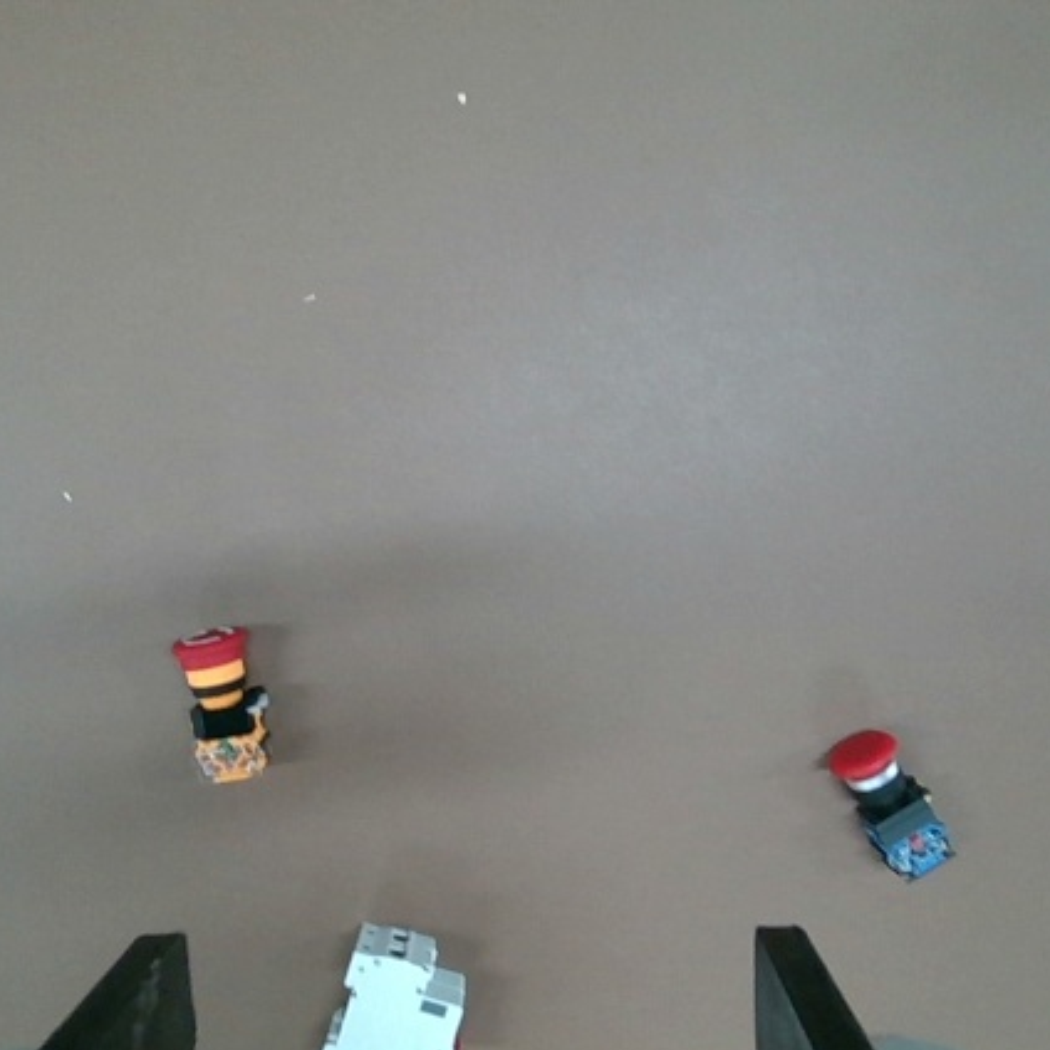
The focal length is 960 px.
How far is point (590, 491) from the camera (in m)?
0.517
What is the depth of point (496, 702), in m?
0.531
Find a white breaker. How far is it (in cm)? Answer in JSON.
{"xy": [392, 1009], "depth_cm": 51.6}
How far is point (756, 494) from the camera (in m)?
0.520
